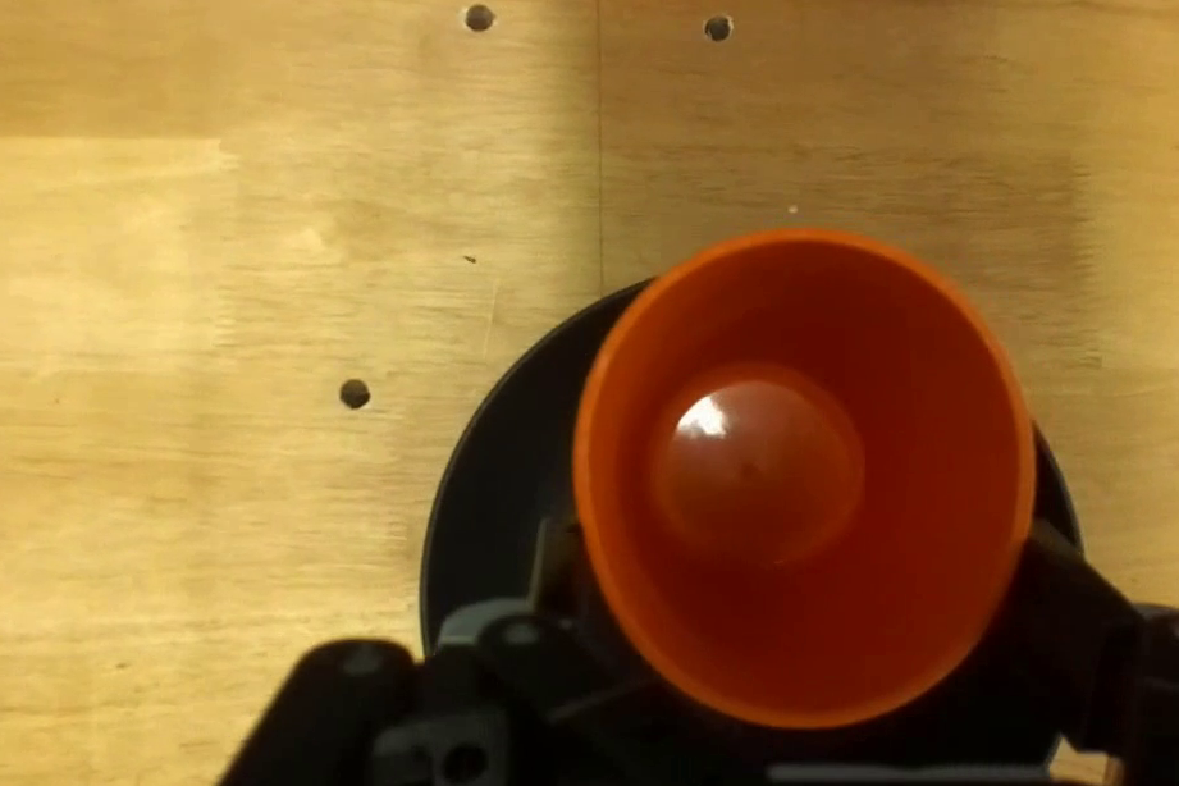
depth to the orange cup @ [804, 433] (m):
0.219
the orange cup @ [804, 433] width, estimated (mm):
76
